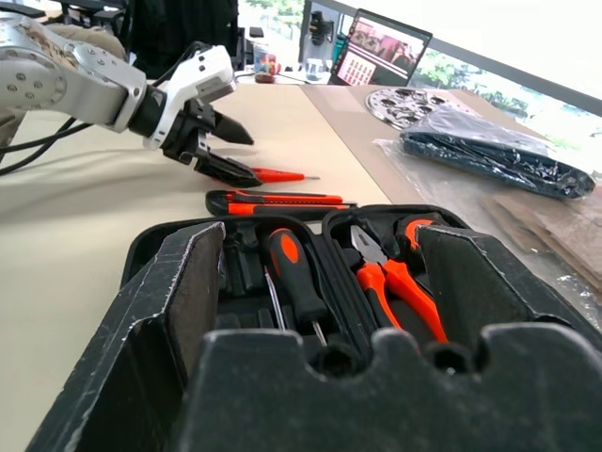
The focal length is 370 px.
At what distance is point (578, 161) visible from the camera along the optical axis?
1.481 feet

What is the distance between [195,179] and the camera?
40.6 centimetres

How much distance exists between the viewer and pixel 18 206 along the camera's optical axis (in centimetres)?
32.8

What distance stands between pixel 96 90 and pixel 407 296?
0.300 m

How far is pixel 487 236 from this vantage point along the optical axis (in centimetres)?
7.6

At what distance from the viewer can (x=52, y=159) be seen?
0.394 m

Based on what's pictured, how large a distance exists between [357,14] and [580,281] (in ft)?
3.000

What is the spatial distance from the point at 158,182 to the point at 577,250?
0.430m

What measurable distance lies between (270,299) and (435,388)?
22.9 cm

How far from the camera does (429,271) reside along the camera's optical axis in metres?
0.096

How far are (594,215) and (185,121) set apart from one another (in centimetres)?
46.2

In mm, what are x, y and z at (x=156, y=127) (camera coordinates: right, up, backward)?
(-130, 91, -343)

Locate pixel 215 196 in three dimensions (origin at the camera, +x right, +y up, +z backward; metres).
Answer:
(-0.078, 0.028, -0.359)

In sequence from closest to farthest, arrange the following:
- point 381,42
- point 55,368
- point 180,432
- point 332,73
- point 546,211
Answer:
point 180,432 → point 55,368 → point 546,211 → point 381,42 → point 332,73

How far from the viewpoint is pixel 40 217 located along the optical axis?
1.052 ft

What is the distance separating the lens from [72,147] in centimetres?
41.9

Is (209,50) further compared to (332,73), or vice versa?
(332,73)

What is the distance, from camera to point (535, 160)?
43.4cm

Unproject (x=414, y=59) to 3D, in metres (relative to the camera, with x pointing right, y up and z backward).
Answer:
(0.269, 0.377, -0.837)

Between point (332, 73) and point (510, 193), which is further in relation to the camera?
point (332, 73)

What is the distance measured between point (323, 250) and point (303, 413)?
25.6 cm

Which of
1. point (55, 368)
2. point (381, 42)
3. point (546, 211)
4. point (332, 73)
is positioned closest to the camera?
point (55, 368)
